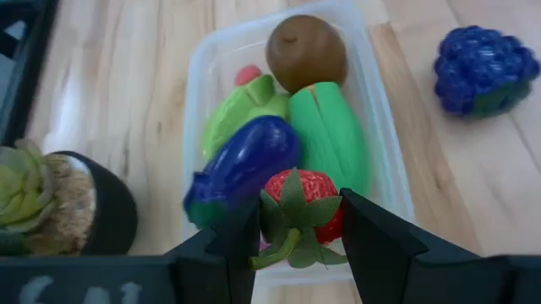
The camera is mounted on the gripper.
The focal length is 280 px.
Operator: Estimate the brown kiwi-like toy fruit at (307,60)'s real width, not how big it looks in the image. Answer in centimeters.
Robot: Somewhere near 4.9 centimeters.
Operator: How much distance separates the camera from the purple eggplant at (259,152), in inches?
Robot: The purple eggplant at (259,152) sits about 5.5 inches away.
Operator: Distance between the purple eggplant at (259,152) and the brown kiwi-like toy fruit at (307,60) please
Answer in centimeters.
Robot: 6.6 centimeters or so.
